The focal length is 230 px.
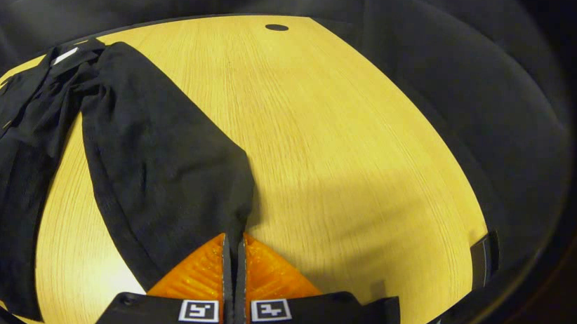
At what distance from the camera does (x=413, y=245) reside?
17.3 centimetres

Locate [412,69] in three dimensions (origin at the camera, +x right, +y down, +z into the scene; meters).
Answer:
(0.497, -0.383, 0.720)

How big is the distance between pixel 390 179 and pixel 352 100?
0.433 feet

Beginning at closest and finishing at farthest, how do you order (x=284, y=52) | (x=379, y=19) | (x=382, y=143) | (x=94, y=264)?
1. (x=94, y=264)
2. (x=382, y=143)
3. (x=284, y=52)
4. (x=379, y=19)

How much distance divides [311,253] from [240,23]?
0.55 meters

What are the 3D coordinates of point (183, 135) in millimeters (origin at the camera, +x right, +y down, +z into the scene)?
(-98, -30, 201)

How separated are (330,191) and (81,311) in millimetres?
240

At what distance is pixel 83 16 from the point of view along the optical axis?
16.04 inches

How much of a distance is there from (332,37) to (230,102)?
1.187 ft

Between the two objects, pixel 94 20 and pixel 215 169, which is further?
pixel 94 20

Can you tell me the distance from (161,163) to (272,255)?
0.13 meters

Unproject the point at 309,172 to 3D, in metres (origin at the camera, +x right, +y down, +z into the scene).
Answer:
(0.019, 0.010, 0.204)

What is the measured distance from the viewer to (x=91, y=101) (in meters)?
0.21

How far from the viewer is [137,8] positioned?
503mm

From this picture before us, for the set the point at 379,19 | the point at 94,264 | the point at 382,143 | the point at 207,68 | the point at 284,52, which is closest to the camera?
the point at 94,264

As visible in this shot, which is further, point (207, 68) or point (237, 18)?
point (237, 18)

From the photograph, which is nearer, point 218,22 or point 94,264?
point 94,264

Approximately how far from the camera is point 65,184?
0.14 metres

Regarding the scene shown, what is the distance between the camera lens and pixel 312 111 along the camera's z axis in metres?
0.26

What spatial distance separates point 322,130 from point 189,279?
0.20 meters

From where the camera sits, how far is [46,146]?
15.3 cm

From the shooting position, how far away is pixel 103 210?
13.9cm

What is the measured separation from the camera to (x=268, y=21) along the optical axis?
19.14 inches
